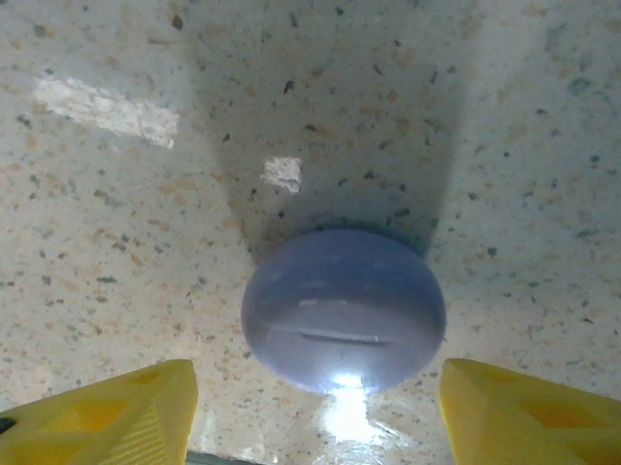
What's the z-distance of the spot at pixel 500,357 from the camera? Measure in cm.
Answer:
The depth is 11.9 centimeters.
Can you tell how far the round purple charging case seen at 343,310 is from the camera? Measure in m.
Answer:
Depth: 0.079 meters.
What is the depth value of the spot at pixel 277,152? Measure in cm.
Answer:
It's 8.0 centimeters away.
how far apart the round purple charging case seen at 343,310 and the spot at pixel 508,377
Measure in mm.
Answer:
The distance is about 36 millimeters.
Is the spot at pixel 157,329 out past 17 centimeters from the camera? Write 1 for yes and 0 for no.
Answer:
0
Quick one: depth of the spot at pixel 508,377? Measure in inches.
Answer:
Depth: 3.0 inches.
